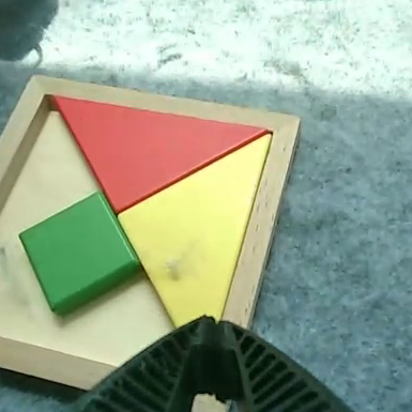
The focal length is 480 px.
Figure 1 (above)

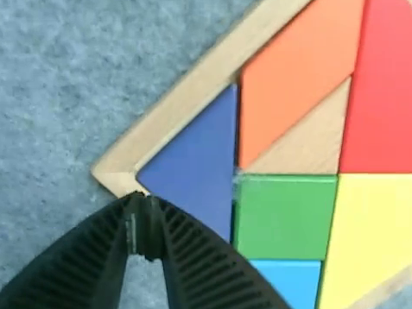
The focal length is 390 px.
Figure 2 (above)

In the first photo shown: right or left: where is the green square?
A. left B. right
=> A.
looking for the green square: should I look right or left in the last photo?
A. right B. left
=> A.
